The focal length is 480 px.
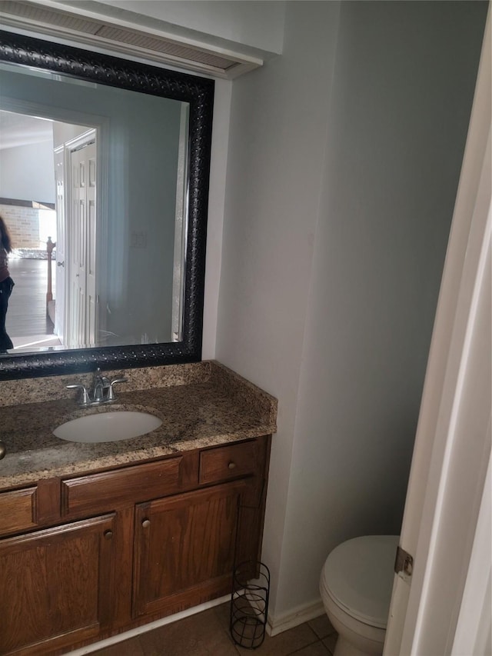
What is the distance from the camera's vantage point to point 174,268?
206 centimetres

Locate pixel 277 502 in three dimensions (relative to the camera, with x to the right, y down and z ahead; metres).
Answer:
(0.12, 0.66, 1.83)

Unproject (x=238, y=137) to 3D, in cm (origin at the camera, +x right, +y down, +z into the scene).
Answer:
(-3, -77, 196)

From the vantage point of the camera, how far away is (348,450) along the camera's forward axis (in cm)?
187

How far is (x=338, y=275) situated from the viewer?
165 cm

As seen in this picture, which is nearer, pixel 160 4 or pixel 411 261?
pixel 160 4

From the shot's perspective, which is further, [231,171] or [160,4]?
[231,171]

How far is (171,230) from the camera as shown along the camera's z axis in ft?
6.61

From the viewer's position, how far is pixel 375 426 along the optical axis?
1914 millimetres

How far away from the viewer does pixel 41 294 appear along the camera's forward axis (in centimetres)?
182

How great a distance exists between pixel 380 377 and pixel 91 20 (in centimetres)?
156

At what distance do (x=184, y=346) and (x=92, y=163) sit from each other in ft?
2.72

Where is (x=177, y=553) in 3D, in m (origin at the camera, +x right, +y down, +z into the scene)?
(-0.25, 0.83, 1.77)

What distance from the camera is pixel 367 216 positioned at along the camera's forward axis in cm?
166

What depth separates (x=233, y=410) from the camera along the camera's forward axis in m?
1.90

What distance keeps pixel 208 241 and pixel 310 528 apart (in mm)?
1244

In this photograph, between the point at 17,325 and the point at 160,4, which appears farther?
the point at 17,325

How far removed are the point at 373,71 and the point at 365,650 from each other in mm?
1806

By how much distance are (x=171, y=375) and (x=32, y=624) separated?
100 centimetres

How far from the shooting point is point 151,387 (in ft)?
6.79

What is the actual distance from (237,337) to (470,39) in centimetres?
139
